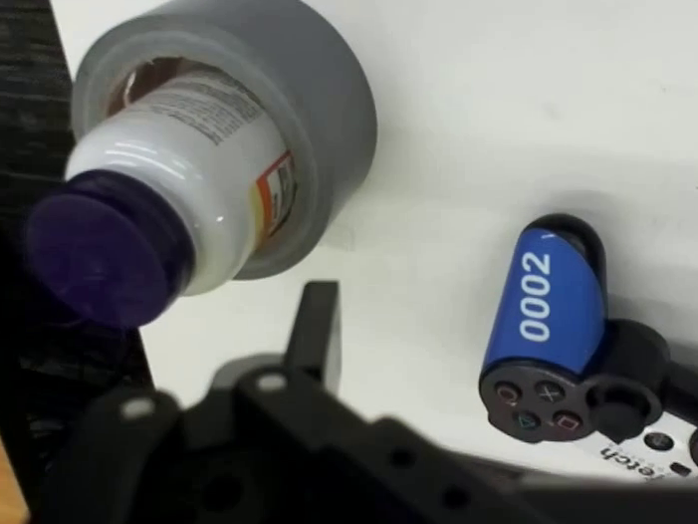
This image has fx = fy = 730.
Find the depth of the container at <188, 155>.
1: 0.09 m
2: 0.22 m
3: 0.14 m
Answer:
2
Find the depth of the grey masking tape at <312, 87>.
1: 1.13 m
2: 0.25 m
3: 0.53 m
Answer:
2
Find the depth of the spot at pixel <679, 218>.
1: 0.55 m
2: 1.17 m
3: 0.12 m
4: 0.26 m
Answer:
4
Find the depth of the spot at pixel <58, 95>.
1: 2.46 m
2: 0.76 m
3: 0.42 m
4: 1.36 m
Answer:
4
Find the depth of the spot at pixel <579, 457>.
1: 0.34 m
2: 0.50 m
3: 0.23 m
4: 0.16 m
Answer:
1
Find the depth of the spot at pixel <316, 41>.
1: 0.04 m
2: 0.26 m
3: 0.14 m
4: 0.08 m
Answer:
2
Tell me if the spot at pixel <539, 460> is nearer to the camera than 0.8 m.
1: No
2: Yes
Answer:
2
